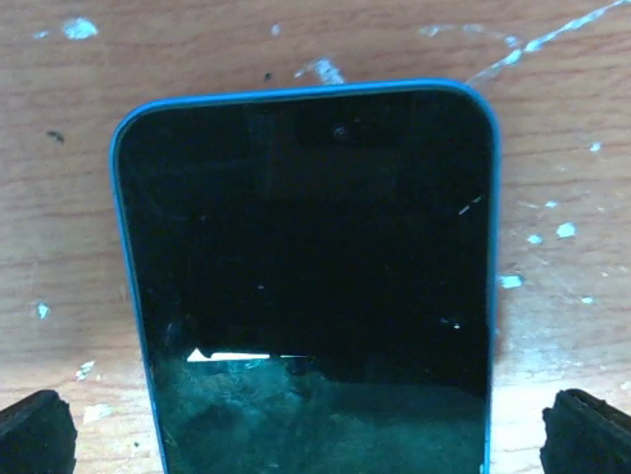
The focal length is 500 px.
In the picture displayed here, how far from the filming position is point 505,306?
0.356ft

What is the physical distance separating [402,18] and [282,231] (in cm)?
4.6

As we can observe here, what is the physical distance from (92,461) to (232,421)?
0.135ft

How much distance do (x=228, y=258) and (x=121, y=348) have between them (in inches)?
1.46

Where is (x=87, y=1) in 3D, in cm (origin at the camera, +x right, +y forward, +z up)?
(-4.3, 9.3, 4.5)

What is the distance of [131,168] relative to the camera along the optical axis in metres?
0.09

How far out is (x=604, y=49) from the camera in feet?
0.31

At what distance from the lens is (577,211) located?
0.10 m

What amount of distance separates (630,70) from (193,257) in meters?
0.09

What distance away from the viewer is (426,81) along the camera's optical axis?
9.0cm

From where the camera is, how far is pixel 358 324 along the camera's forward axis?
0.329 feet

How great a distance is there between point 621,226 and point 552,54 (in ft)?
0.12

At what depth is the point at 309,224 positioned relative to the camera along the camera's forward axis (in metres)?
0.10

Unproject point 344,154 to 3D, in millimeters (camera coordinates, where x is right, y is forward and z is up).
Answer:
(5, 91, 15)

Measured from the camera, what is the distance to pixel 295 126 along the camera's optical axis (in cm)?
9.0

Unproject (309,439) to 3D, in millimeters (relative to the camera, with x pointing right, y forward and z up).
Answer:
(-1, 107, -43)

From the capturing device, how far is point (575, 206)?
0.337 feet

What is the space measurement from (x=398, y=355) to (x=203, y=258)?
0.04m
